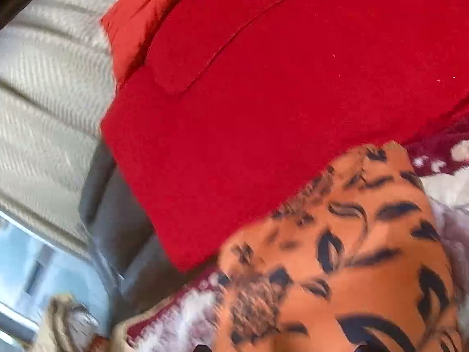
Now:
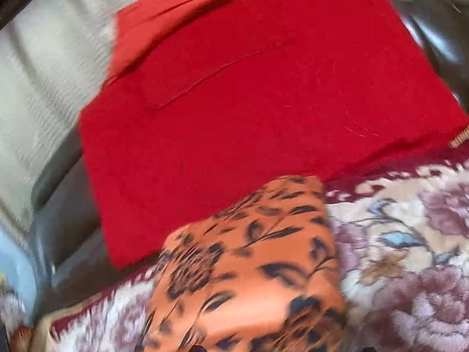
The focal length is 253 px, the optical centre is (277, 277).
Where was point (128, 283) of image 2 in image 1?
[194, 291]
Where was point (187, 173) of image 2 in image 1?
[234, 160]
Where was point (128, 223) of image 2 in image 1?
[183, 226]
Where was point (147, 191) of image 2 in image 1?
[194, 189]
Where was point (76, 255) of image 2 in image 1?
[138, 263]
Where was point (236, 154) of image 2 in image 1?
[288, 126]
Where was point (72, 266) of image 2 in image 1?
[138, 269]
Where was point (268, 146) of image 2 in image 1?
[326, 109]
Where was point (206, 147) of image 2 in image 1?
[249, 125]
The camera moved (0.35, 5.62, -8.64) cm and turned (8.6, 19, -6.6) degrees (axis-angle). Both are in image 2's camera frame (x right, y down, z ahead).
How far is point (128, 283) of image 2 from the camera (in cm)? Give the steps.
In image 1: (194, 291)
Lens distortion: too large to triangulate
Depth by eye ≈ 49.2 cm
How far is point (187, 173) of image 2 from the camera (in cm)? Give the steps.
In image 1: (234, 160)
Lens distortion: too large to triangulate
Depth by eye ≈ 45.1 cm
